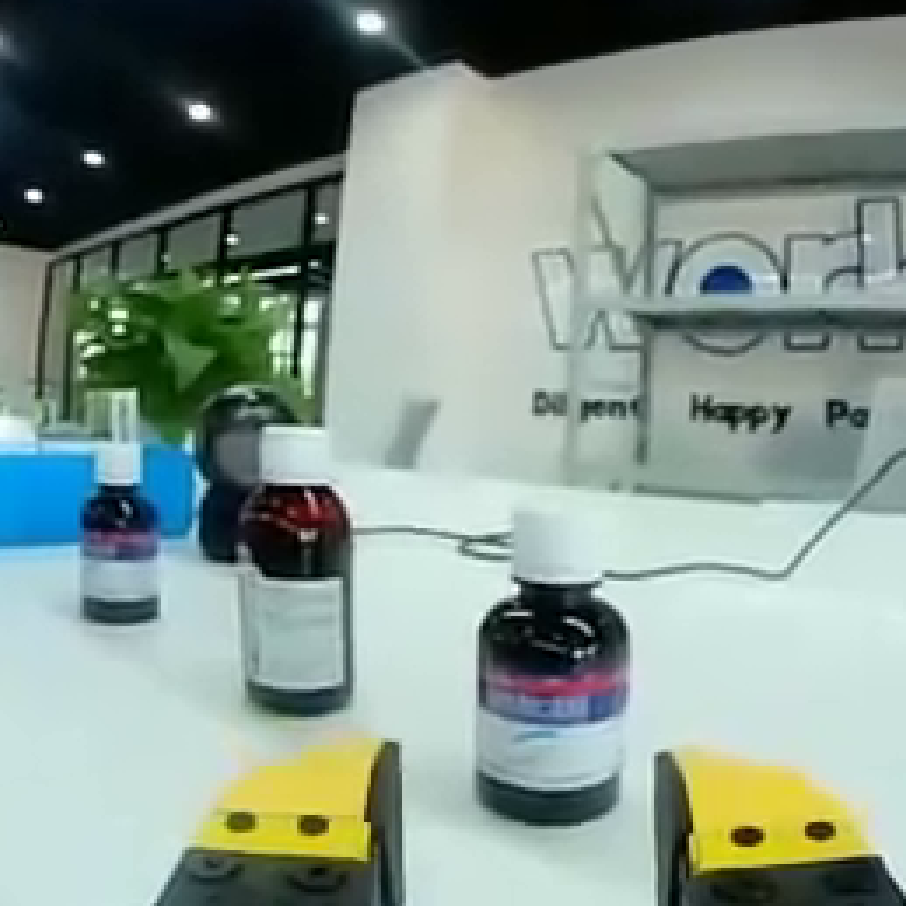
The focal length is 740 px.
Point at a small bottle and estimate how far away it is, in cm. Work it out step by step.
Position in the image: (550, 645)
Opposite edges: (479, 663), (626, 669)
Size in the image = √((626 − 479)² + (669 − 663)²) = 147 px
Real size ≈ 4.3 cm
Distance = focal length × real size ÷ size in the image = 740 × 4.3 ÷ 147 = 21.6 cm
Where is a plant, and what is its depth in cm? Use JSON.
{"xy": [187, 337], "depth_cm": 84.8}
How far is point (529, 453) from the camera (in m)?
3.172
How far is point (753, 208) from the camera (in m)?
2.767
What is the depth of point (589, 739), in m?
0.199
